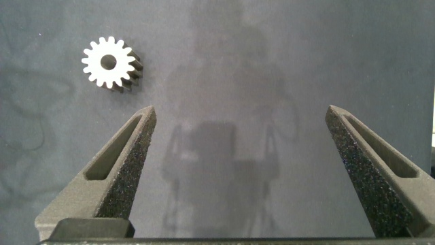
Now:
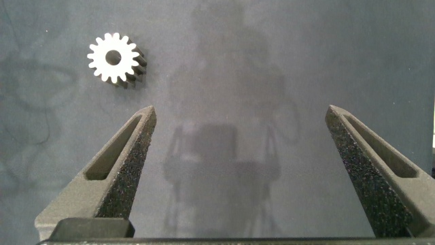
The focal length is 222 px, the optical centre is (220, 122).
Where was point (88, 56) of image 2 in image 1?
[83, 60]
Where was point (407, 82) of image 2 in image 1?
[406, 85]
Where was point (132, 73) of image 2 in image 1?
[128, 77]
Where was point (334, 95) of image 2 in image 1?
[332, 99]
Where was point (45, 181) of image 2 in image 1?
[40, 187]
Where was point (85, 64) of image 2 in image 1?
[80, 68]
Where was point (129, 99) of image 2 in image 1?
[125, 104]
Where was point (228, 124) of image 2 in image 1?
[226, 129]
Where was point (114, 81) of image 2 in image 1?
[109, 86]
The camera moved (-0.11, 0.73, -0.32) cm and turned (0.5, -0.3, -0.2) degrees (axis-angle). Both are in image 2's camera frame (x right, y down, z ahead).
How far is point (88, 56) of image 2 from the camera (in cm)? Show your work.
Match in image 1: (83, 60)
Lens distortion: small
Without the rotation = (83, 60) rotated by (-0.5, 0.3, 0.2) degrees = (85, 62)
Parallax in y = 62 − 56 = 6 px, too small to triangulate
Depth by eye ≈ 22.0 cm
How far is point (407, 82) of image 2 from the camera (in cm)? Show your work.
Match in image 1: (406, 85)
Lens distortion: small
Without the rotation = (406, 85) rotated by (-0.5, 0.3, 0.2) degrees = (408, 87)
Parallax in y = 87 − 82 = 5 px, too small to triangulate
Depth by eye ≈ 27.4 cm
